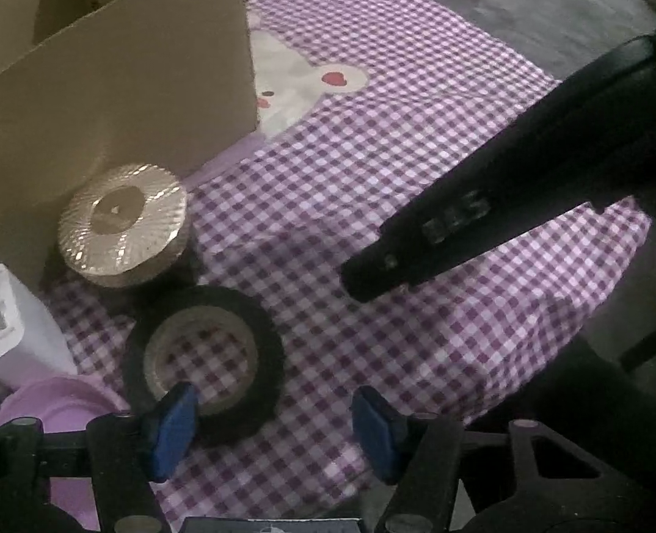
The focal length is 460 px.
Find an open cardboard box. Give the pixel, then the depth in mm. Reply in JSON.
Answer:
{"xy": [29, 87], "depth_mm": 121}

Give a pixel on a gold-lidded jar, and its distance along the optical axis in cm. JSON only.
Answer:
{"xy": [120, 227], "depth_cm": 15.5}

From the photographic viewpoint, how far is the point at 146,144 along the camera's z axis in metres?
0.183

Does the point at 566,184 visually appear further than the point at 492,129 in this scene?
No

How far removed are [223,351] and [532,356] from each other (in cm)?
12.8

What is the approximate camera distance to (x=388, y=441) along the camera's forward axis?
98 mm

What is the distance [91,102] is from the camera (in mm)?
147

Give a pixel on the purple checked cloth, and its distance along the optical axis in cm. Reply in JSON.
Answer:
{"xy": [395, 141], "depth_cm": 22.9}

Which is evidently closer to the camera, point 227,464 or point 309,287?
point 227,464

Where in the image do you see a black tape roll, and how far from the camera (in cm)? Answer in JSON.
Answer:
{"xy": [206, 355], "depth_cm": 16.7}

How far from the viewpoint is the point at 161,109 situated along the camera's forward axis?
17.6 centimetres

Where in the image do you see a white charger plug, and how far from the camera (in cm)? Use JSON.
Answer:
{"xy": [8, 325], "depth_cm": 13.0}

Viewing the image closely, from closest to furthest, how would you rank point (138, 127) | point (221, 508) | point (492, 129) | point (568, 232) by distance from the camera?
point (221, 508)
point (138, 127)
point (568, 232)
point (492, 129)

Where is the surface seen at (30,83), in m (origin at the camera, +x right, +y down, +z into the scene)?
(-0.097, -0.063, 0.121)

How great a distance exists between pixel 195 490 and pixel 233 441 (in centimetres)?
2.3

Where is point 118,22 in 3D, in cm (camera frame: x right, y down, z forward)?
(-7.1, -8.7, 13.3)

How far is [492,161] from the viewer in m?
0.092

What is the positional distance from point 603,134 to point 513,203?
0.026m

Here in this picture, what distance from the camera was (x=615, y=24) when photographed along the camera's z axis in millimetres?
1311

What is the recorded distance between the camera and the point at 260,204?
0.682 feet

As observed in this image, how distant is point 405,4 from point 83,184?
10.83 inches

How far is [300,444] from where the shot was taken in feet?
0.502

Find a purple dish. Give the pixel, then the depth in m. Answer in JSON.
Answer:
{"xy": [53, 404], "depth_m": 0.142}
